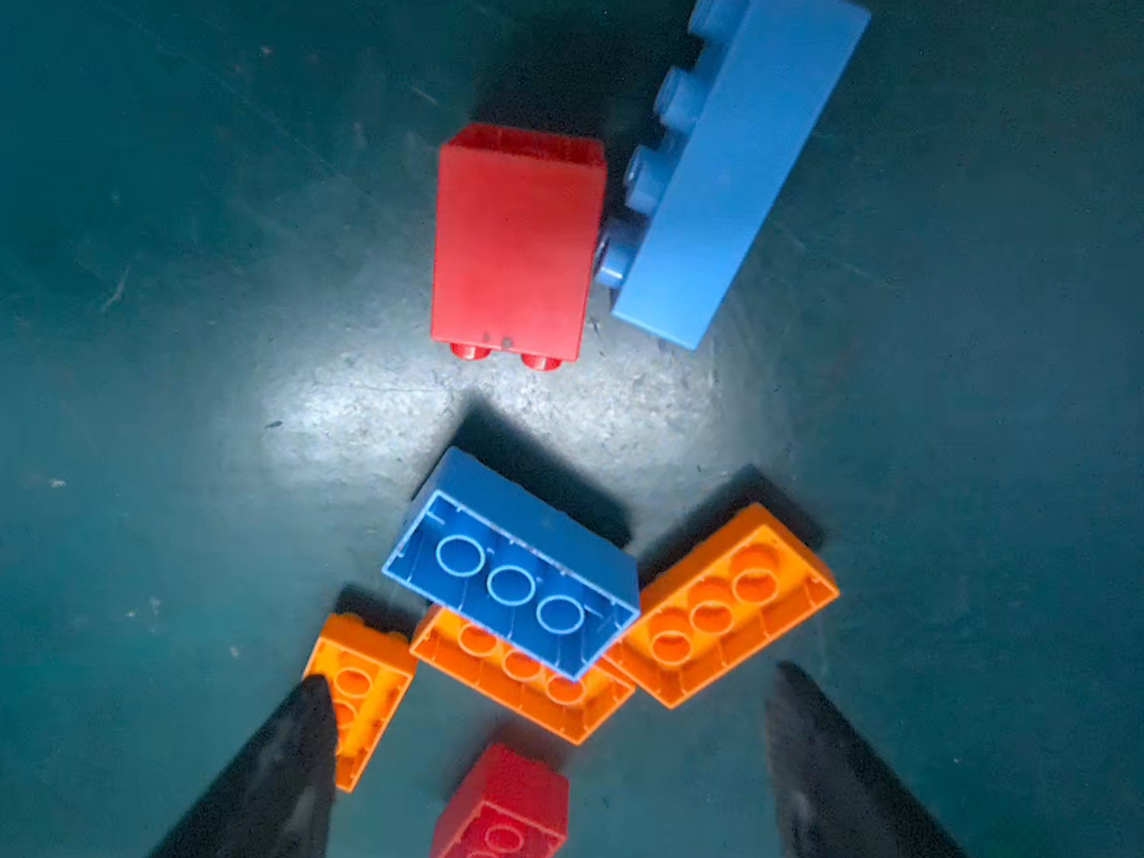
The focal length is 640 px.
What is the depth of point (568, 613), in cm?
17.5
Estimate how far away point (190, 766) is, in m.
0.247
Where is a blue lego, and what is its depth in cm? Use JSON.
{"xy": [736, 109], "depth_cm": 11.2}
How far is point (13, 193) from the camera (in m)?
0.162
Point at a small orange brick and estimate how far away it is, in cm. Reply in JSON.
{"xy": [365, 664], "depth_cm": 20.0}
